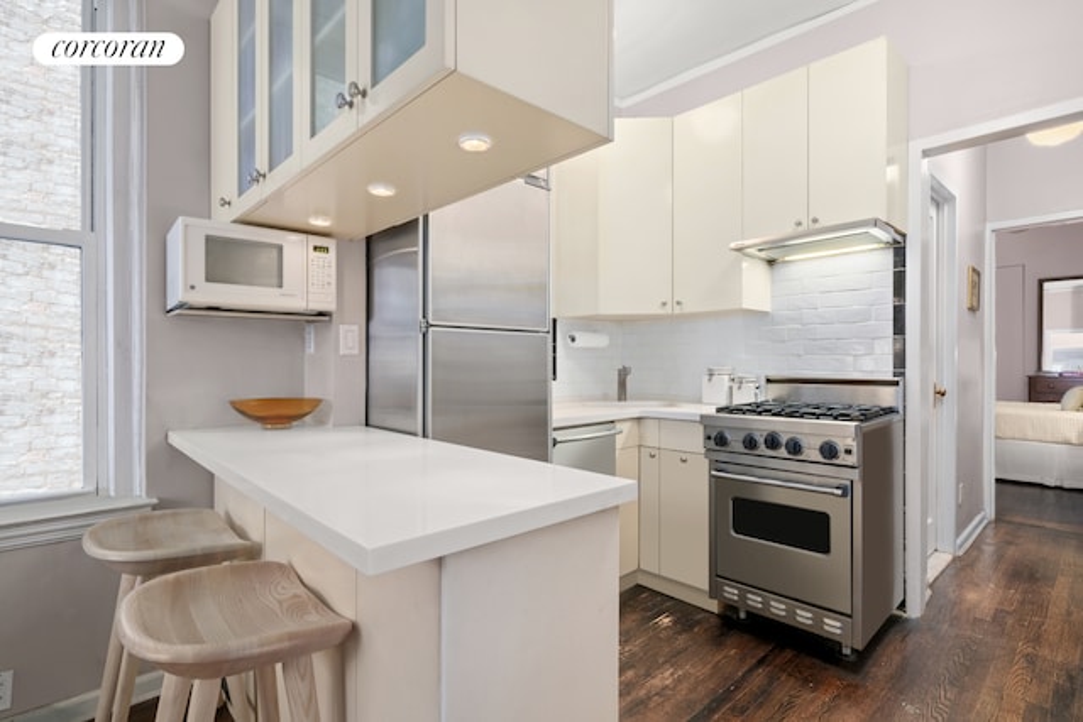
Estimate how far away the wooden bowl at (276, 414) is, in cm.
197.8
